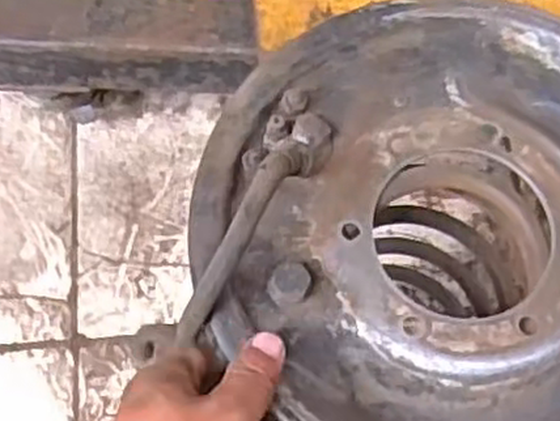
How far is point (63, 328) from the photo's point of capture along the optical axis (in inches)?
29.16

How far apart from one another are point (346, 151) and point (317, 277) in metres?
0.072

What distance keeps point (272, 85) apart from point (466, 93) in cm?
10.6

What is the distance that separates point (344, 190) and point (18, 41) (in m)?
0.330

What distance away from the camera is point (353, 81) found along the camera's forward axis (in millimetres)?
476

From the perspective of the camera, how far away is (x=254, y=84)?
0.467 m

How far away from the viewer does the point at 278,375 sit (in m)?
0.401

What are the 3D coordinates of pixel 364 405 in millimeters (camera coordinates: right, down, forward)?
(42, 98, 438)

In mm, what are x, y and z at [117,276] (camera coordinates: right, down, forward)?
(-145, 59, 761)

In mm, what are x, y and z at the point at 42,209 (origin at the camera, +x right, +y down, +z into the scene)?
(-217, -1, 780)

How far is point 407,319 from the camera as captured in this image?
1.427 ft

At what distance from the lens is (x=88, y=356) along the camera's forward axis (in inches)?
28.93

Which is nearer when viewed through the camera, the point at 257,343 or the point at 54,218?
the point at 257,343

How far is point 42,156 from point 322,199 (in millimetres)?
427

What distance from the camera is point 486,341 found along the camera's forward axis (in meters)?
0.431

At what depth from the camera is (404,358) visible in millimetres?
431

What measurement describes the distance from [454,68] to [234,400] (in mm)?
231

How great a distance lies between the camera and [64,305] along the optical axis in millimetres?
750

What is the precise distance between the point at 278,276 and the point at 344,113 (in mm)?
101
